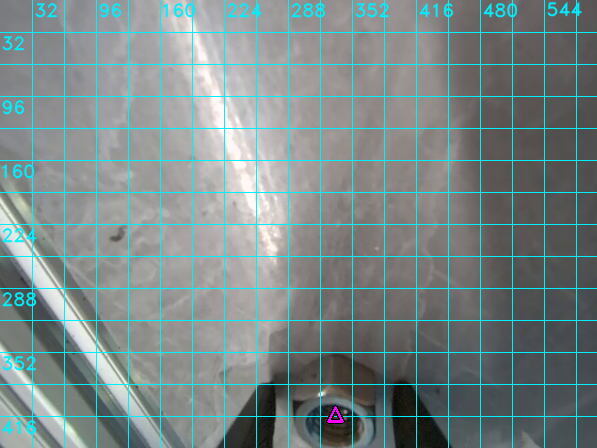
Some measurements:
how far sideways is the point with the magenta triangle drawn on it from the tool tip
Right by 0.2 centimeters
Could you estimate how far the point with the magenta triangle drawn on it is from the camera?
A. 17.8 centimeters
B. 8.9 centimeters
B
